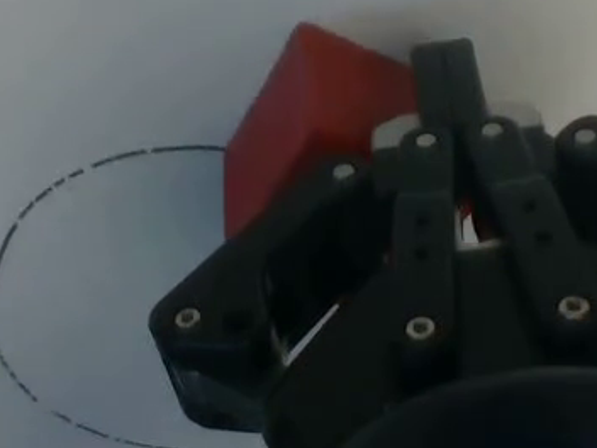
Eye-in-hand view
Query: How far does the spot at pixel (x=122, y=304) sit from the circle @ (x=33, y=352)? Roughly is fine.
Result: approx. 38 millimeters
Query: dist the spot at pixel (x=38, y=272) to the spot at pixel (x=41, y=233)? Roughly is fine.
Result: approx. 16 millimeters
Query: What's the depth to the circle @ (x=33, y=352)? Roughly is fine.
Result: approx. 349 millimeters
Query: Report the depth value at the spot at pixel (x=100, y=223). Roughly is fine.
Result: approx. 312 millimeters
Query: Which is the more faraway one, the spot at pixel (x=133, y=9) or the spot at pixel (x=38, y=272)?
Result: the spot at pixel (x=38, y=272)
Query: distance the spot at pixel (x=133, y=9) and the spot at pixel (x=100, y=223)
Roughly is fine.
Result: approx. 74 millimeters
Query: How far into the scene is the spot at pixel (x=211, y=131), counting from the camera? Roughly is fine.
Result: approx. 292 millimeters
